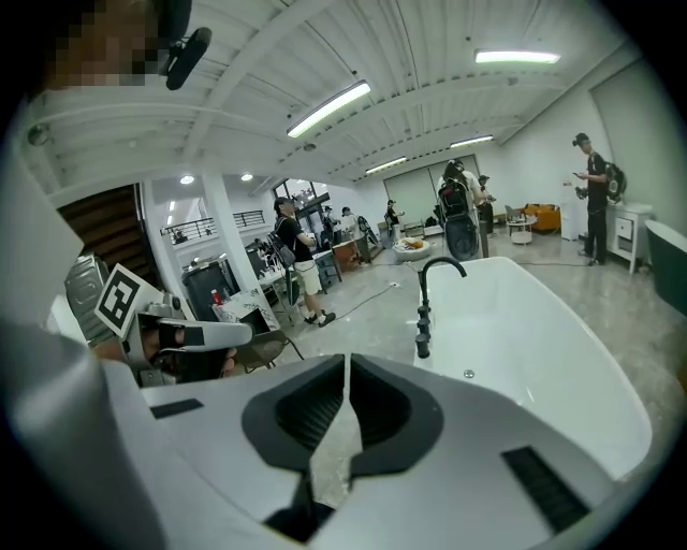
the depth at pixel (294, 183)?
6.46 m
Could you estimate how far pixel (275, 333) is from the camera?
1.10 m
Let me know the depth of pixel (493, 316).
1.02 m
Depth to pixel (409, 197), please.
5.26 m
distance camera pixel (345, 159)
3.63 m
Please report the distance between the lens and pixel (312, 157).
3.05 m
